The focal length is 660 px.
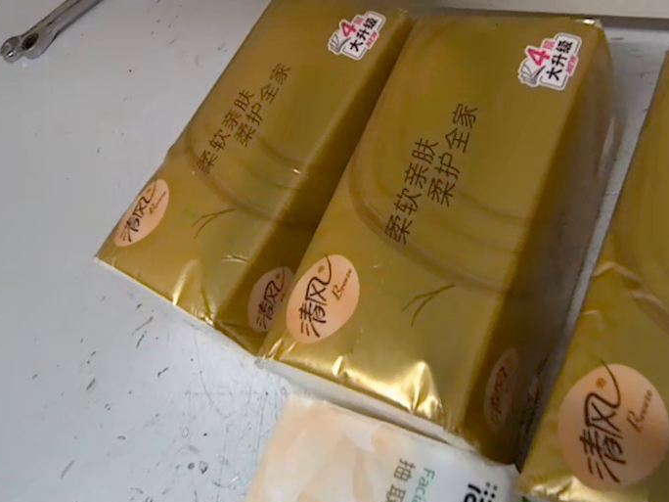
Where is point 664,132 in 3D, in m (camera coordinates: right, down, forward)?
(0.110, -0.037, 0.204)

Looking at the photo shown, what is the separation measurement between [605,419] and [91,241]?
0.332 metres

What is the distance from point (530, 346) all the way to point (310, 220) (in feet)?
0.323

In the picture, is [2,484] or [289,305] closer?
[289,305]

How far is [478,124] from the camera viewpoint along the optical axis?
0.236m

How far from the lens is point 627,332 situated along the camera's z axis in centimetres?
18.3

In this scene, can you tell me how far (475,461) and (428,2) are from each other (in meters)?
0.193

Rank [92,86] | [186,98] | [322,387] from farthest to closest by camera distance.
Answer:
[92,86], [186,98], [322,387]

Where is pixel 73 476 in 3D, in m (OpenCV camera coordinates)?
(-0.125, 0.102, 0.344)

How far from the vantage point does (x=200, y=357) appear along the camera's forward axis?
342mm

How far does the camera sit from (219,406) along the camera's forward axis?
0.325 meters

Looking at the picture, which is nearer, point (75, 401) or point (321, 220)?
point (321, 220)

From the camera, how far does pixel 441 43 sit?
0.262 meters

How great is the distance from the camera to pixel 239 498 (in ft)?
0.984

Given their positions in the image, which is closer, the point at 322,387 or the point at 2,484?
the point at 322,387

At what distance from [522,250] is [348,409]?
8.4 cm

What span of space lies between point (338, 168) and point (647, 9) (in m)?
0.138

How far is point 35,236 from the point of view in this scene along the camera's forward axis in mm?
443

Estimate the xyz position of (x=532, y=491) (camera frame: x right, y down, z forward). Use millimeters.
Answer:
(56, 62, 181)

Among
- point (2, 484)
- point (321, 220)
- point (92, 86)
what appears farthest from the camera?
point (92, 86)

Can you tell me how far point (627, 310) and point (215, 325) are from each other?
149 millimetres

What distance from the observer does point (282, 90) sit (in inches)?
11.36

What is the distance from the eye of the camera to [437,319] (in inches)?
8.36
